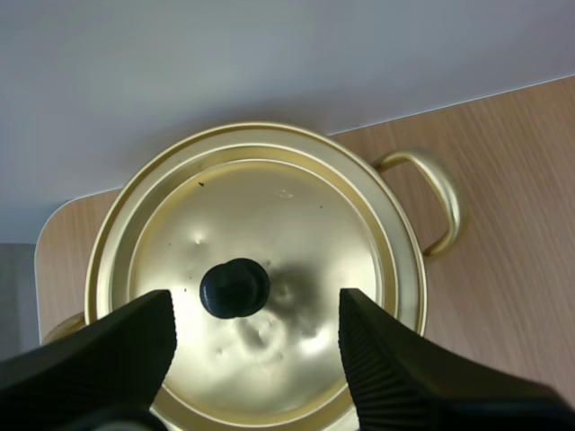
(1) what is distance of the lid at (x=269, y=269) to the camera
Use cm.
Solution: 17.1 cm
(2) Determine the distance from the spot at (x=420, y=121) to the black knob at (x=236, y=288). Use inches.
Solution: 6.9 in
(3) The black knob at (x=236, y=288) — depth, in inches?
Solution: 5.8 in
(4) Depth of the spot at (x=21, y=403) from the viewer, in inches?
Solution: 2.3 in
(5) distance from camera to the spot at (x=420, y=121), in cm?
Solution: 24.3 cm
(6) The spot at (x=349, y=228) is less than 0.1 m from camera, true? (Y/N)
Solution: N
